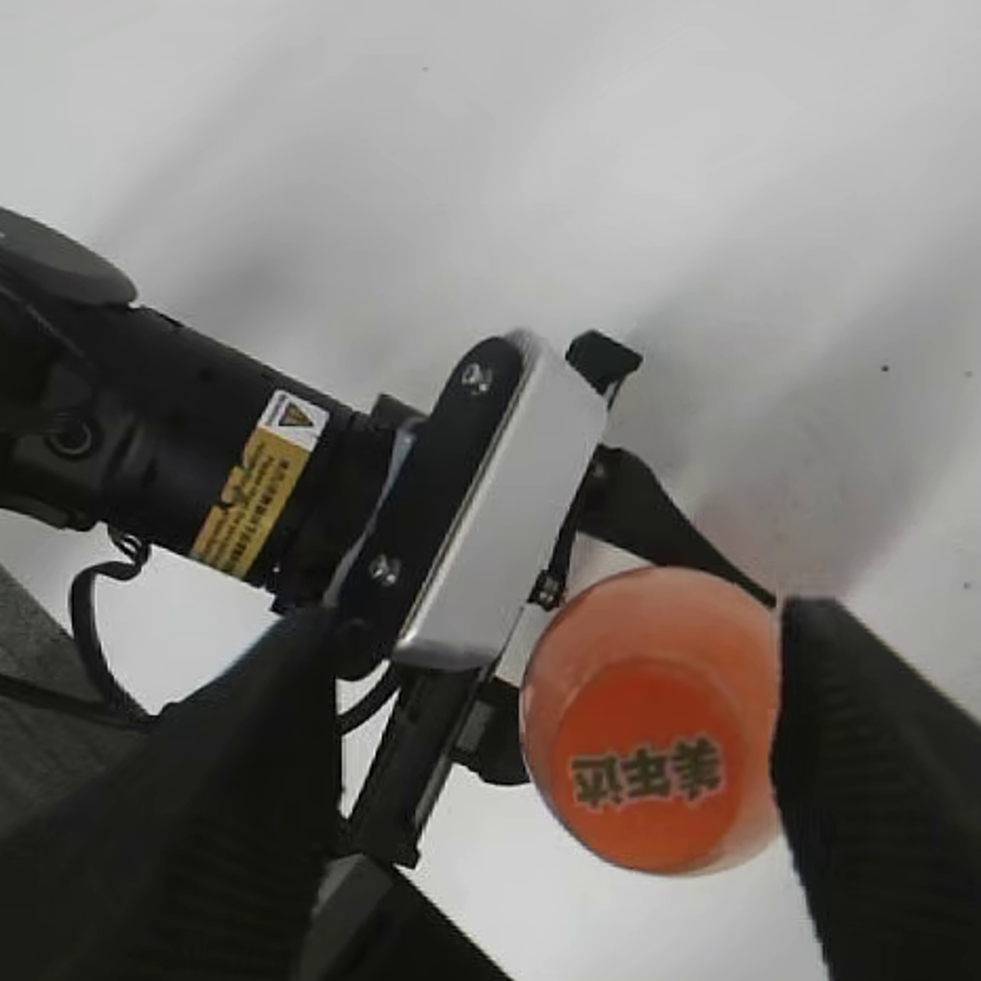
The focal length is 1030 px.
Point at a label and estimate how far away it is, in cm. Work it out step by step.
Pixel: (258, 490)
Endpoints: (217, 568), (304, 401)
Size in pixels = √((304 - 217)² + (568 - 401)²) = 188 px
Actual size ≈ 4.8 cm
Distance from the camera = focal length · actual size / size in pixels = 1030 · 4.8 / 188 = 26.3 cm
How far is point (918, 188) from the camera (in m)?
0.399
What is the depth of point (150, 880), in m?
0.069
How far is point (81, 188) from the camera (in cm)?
45.2
